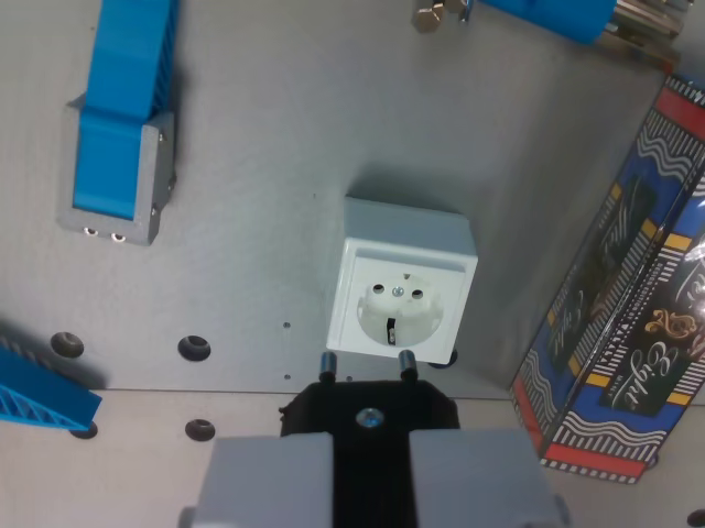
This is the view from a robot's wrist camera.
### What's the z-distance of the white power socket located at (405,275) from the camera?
roughly 300 millimeters

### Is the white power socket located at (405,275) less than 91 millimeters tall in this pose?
yes

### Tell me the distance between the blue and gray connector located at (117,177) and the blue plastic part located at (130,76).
roughly 43 millimeters

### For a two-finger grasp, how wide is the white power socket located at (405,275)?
roughly 59 millimeters

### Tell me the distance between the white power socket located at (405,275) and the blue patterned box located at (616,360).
roughly 106 millimeters

